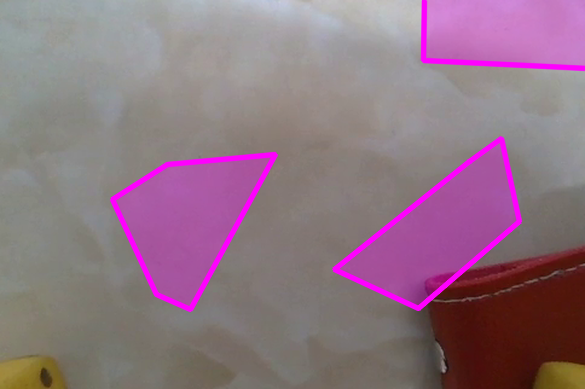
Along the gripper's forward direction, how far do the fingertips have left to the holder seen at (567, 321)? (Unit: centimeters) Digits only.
0.6

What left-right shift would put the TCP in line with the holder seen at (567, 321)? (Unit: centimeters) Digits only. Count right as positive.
5.4

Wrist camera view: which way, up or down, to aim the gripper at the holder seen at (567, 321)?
up

